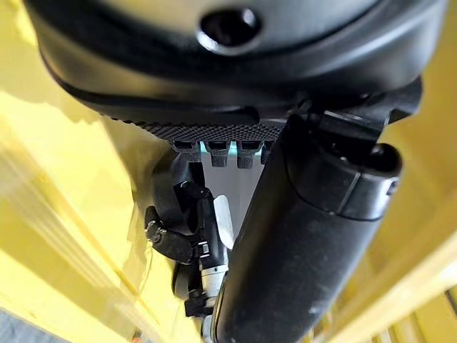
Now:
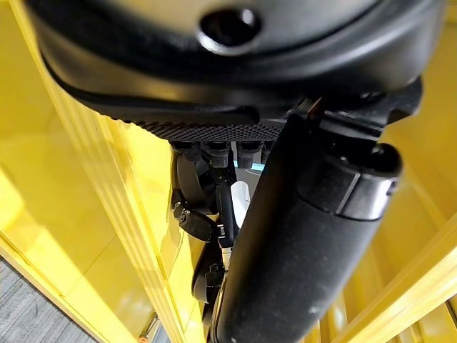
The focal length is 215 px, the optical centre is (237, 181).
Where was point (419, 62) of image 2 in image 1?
on the gripper
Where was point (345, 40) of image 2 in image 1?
on the gripper
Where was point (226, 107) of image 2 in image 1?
on the gripper
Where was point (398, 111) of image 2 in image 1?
on the gripper
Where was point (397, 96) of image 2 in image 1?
on the gripper
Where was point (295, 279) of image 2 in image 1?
on the gripper
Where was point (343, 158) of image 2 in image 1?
on the gripper
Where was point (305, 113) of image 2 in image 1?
on the gripper
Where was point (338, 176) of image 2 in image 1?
on the gripper
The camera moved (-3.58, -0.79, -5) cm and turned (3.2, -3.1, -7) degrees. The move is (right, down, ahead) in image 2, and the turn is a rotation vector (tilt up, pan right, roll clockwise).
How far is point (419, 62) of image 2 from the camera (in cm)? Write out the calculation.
In image 1: it moves with the camera, so can't triangulate
Depth by eye ≈ 4.9 cm
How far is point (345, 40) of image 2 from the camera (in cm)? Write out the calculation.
In image 1: it moves with the camera, so can't triangulate
Depth by eye ≈ 4.3 cm
